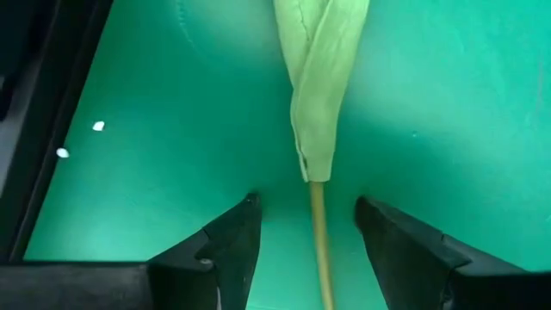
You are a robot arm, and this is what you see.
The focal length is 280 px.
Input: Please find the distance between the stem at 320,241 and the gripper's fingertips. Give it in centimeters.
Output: Around 1.5 cm, I'd say.
